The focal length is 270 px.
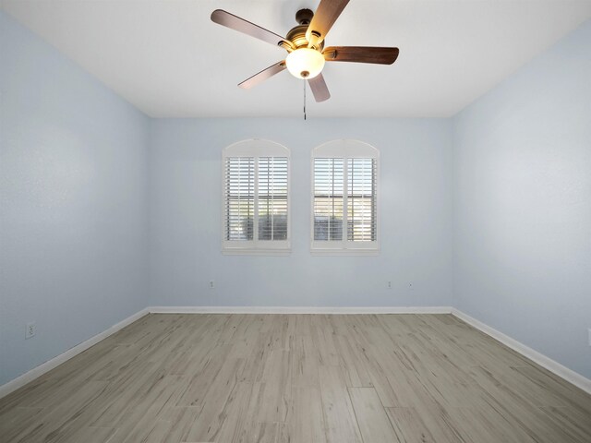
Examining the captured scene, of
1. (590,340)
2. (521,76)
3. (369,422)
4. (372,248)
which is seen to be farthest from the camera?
(372,248)

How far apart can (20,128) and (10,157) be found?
25 centimetres

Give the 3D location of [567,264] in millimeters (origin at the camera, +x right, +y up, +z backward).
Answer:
(2279, -360, -2273)

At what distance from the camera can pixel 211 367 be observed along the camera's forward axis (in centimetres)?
243

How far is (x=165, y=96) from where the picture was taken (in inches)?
131

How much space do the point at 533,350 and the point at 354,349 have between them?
1664 millimetres

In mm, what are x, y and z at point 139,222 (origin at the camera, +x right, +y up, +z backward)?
(-2153, -19, -3754)

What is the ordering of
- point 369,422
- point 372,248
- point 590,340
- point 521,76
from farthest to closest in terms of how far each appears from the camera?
1. point 372,248
2. point 521,76
3. point 590,340
4. point 369,422

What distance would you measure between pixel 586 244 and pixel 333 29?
2.61 m

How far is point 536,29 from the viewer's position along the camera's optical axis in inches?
86.1

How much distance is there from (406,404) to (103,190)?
3.58 meters

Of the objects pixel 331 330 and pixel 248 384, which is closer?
pixel 248 384

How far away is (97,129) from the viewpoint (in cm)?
297

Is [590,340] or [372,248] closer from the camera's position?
[590,340]

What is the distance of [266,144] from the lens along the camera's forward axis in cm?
400

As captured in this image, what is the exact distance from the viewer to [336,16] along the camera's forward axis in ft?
5.04

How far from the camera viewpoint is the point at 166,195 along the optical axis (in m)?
3.99

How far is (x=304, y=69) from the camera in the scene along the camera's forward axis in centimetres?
181

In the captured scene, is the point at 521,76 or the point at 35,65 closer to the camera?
the point at 35,65

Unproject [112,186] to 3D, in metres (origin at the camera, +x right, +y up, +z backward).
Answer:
(-2.17, 0.41, -3.21)

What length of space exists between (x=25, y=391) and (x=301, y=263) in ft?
9.61

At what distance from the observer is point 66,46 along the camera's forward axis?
2.40 meters

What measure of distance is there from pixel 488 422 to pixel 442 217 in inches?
108
